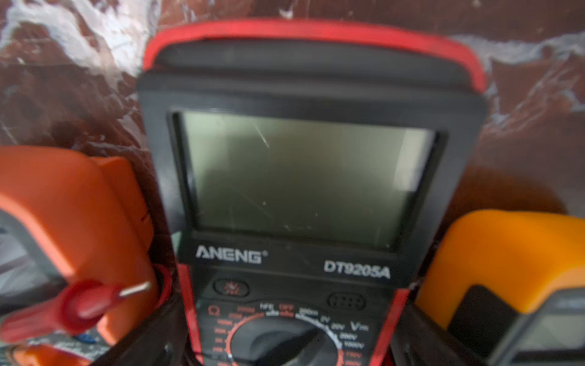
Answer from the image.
| the orange multimeter @ (502, 292) in-plane end effector correction | right 6.4 centimeters and up 3.4 centimeters |
